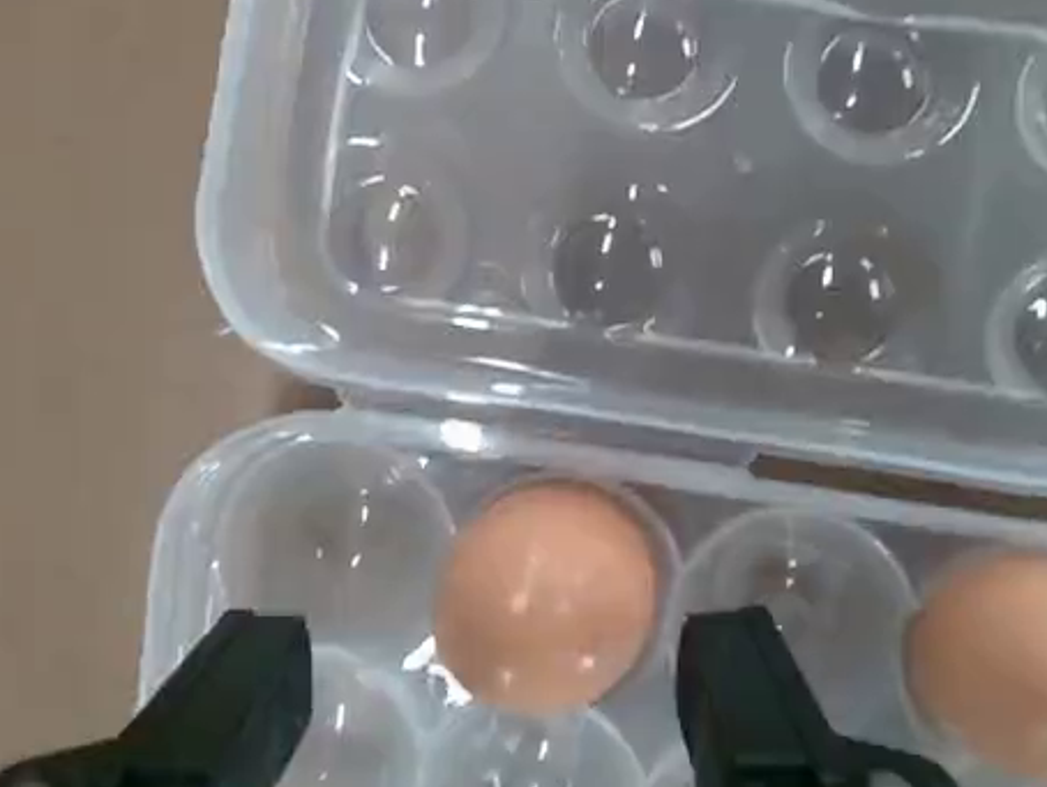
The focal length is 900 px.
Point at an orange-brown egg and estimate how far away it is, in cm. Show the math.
Location: (550, 596)
Endpoints: (523, 711), (580, 483)
Span in the image = sqrt((580 - 523)**2 + (711 - 483)**2) = 235 px
Actual span ~ 4.4 cm
Depth = focal length * actual span / span in the image = 900 * 4.4 / 235 = 16.9 cm
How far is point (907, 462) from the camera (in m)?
0.17
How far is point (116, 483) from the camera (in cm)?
20.8
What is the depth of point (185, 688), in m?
0.11
